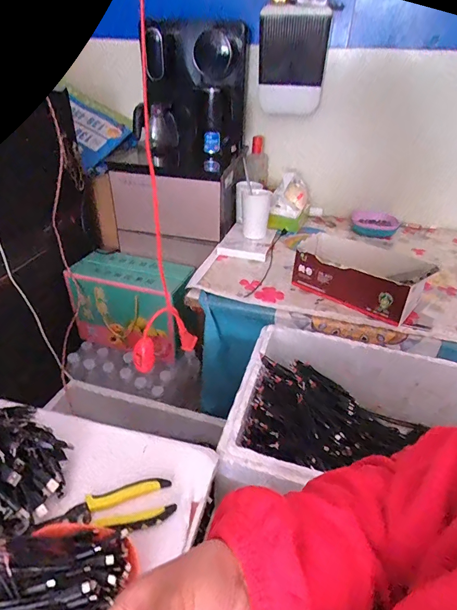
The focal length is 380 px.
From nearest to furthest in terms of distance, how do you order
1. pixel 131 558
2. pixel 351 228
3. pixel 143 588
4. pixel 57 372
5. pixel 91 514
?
pixel 143 588
pixel 131 558
pixel 91 514
pixel 57 372
pixel 351 228

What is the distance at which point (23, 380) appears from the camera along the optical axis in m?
0.870

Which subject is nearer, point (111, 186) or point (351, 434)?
point (351, 434)

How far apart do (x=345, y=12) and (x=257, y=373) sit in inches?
34.52

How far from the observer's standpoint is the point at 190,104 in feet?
3.406

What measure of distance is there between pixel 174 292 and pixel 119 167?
0.344 metres

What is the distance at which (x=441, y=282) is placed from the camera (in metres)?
0.871

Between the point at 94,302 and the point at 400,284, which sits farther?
the point at 94,302

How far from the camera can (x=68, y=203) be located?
1002 millimetres

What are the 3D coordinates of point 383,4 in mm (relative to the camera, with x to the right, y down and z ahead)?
(345, -669, 860)

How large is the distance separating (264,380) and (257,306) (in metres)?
0.176

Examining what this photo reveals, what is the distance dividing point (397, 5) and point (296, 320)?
728 mm

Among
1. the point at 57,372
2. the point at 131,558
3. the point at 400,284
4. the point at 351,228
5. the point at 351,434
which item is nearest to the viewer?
the point at 131,558

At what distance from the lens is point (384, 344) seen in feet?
2.437

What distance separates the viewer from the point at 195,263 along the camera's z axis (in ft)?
3.577

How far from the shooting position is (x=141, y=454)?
1.692 feet

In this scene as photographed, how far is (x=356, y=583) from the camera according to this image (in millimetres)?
278

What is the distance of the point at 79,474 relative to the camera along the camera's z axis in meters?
0.490

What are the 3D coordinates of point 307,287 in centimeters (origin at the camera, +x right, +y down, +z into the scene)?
(17.4, -3.8, 84.3)

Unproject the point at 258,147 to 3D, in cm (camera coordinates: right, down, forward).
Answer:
(8.5, -44.8, 109.4)

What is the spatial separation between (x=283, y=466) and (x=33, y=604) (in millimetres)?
319

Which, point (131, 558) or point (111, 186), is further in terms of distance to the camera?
point (111, 186)

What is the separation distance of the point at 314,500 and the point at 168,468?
9.66 inches
